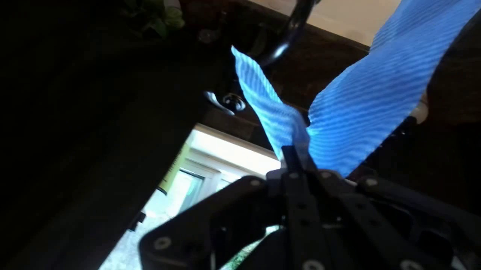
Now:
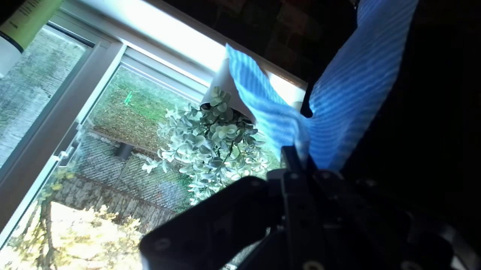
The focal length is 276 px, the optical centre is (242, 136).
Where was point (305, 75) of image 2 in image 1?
hidden
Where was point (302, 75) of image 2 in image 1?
hidden
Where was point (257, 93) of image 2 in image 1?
moved
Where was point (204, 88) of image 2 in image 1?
hidden
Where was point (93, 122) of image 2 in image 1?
hidden
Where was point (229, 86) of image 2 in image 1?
hidden
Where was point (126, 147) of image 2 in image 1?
hidden
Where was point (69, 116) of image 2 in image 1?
hidden
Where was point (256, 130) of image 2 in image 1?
hidden
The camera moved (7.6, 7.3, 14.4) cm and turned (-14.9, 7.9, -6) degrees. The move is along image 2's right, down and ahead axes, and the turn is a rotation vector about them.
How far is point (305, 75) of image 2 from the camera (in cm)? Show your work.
Match in image 1: hidden, so can't triangulate
Depth by eye ≈ 51.0 cm
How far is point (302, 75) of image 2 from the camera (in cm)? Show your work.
Match in image 1: hidden, so can't triangulate
Depth by eye ≈ 51.0 cm
